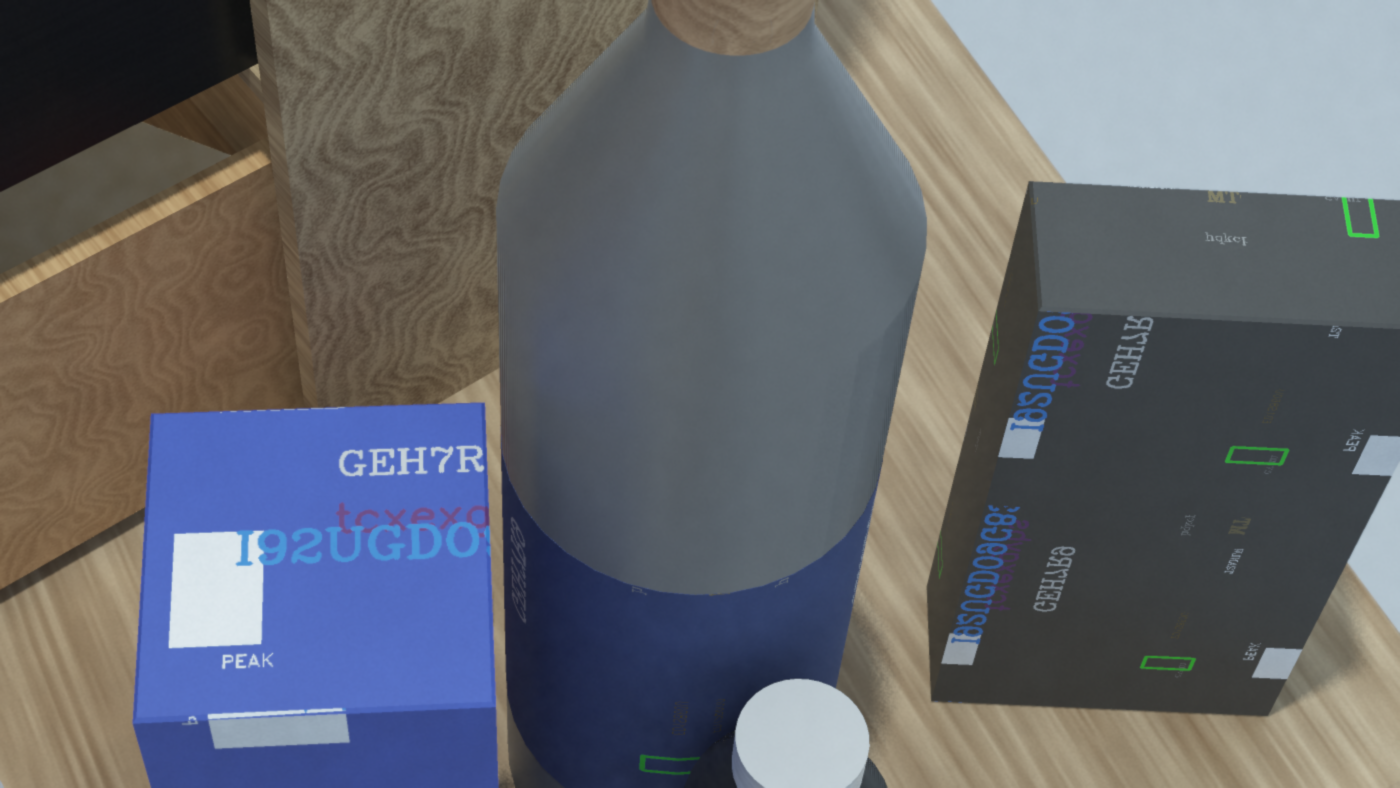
[request] Measured from the camera, is the spot at (459, 215) farther than the box seen at (1167, 447)?
A. No
B. Yes
[reply] B
[request] What's the camera's distance to the spot at (110, 480)?
A. 1366 millimetres
B. 693 millimetres
C. 178 millimetres
D. 351 millimetres
[reply] B
[request] The spot at (259, 112) and the box seen at (1167, 447): distance?
A. 310 millimetres
B. 1032 millimetres
C. 692 millimetres
D. 463 millimetres
[reply] A
[request] Of the spot at (1038, 12) and the spot at (259, 112), which sits deeper in the scene?
A. the spot at (259, 112)
B. the spot at (1038, 12)
[reply] B
[request] Measure the spot at (983, 73) to the spot at (127, 703), straight line.
A. 361 millimetres
B. 222 millimetres
C. 136 millimetres
D. 589 millimetres
[reply] A
[request] From this vantage point, how far off is the spot at (983, 73)?
A. 1617 millimetres
B. 843 millimetres
[reply] B
[request] Find out if the spot at (421, 433) is farther than 200 millimetres from the camera
A. No
B. Yes
[reply] B
[request] Depth estimate for the spot at (127, 703), please.
A. 487 millimetres
B. 964 millimetres
C. 685 millimetres
[reply] C
